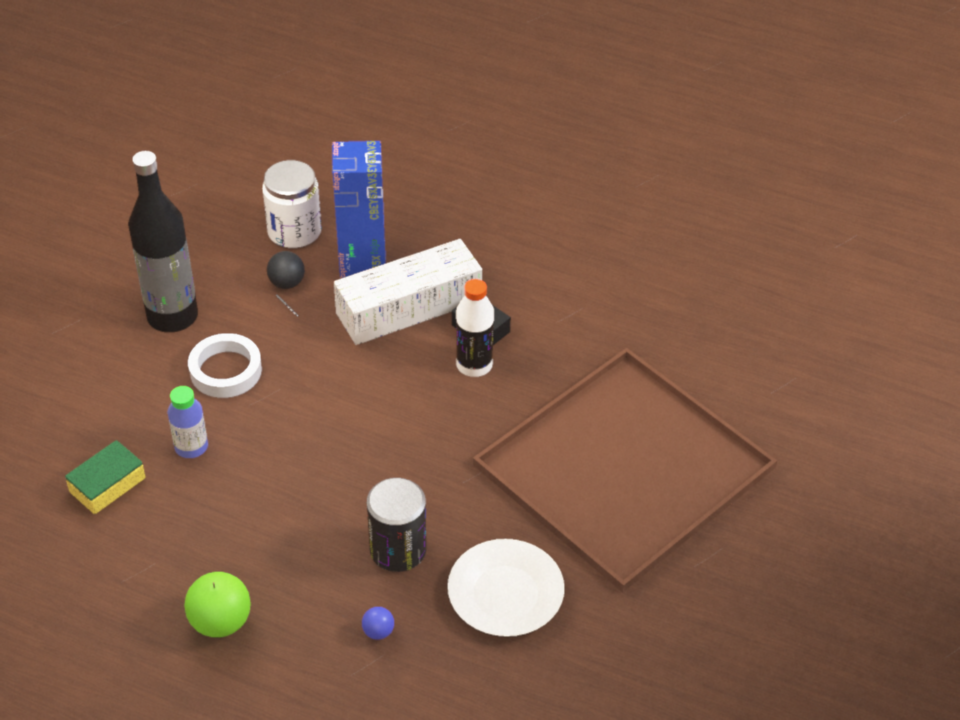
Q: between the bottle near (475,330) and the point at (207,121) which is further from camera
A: the point at (207,121)
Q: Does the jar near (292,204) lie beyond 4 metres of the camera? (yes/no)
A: no
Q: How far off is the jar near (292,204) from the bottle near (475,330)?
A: 0.4 metres
